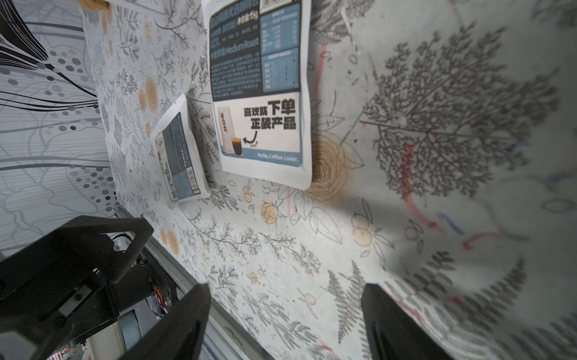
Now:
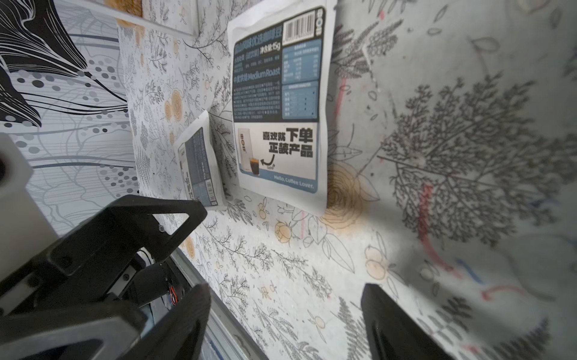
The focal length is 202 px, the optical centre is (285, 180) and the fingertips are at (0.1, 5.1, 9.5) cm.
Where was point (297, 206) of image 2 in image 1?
[282, 183]
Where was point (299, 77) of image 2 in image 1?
[278, 45]
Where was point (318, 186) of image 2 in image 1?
[302, 159]
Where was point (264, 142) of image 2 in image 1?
[246, 119]
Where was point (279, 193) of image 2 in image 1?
[263, 172]
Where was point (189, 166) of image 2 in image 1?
[168, 156]
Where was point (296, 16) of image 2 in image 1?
out of view
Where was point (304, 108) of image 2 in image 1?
[285, 78]
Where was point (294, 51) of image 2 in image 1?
[272, 18]
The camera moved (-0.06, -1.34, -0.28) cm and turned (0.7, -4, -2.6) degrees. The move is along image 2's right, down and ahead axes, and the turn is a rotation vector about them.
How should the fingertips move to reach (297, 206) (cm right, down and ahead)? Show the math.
Match in image 1: (282, 183)
Lens distortion: small
With the camera's turn undone = (282, 183) rotated by (-0.7, 4, 2.6) degrees = (296, 186)
Disparity in y = 186 - 206 = -20 px
Pixels from centre = 186 - 180 = 6 px
Depth = (focal length * move down - pixels from centre * move ahead) / disparity = (202 * (-1.34) - 6 * (-0.28)) / (-20) = (-270.68 - (-1.68)) / (-20) = -269 / (-20) = 13.4 cm
Right of the camera = (x - centre x) * depth / focal length = (297 - 285) * 13.4 / 202 = 0.8 cm
Down from the camera = (y - centre y) * depth / focal length = (206 - 180) * 13.4 / 202 = 1.7 cm
Offset = (right, down, depth) - fingertips = (0.8, 1.7, 13.4) - (0.1, 5.1, 9.5) = (0.7, -3.4, 3.9) cm
Would the fingertips close on that exact spot? no
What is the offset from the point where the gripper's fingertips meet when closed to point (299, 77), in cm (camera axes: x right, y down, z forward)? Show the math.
Match in image 1: (278, 45)
Lens distortion: small
With the camera's turn undone = (278, 45) rotated by (-0.7, 4, 2.6) degrees = (298, 49)
Disparity in y = 49 - 77 = -28 px
Pixels from centre = 49 - 180 = -131 px
Depth = (focal length * move down - pixels from centre * move ahead) / disparity = (202 * (-1.34) - (-131) * (-0.28)) / (-28) = (-270.68 - 36.68) / (-28) = -307.36 / (-28) = 11.0 cm
Right of the camera ≈ 0.7 cm
Down from the camera ≈ -5.2 cm
Offset = (right, down, depth) - fingertips = (0.7, -5.2, 11.0) - (0.1, 5.1, 9.5) = (0.6, -10.3, 1.5) cm
Would the fingertips close on that exact spot? no
